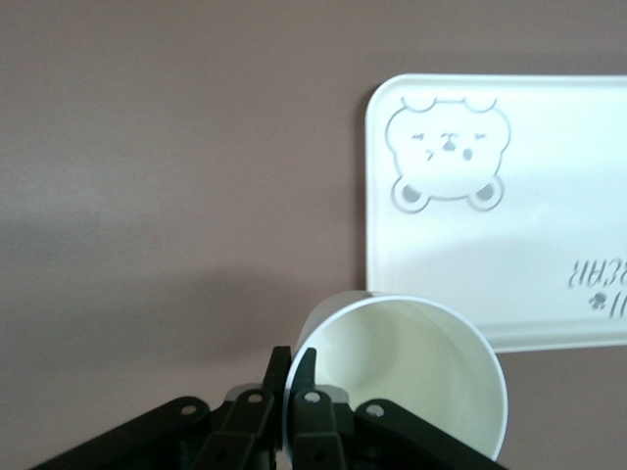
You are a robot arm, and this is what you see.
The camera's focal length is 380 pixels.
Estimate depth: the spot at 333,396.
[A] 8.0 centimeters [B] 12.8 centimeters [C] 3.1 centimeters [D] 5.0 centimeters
B
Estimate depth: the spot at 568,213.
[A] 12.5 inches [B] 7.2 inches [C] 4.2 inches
A
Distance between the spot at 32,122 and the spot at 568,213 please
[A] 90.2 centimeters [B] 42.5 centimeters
B
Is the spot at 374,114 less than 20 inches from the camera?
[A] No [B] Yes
B
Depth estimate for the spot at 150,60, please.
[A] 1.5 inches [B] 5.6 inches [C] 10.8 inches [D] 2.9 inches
C
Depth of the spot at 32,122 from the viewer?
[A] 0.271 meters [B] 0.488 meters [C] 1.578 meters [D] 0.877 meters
A
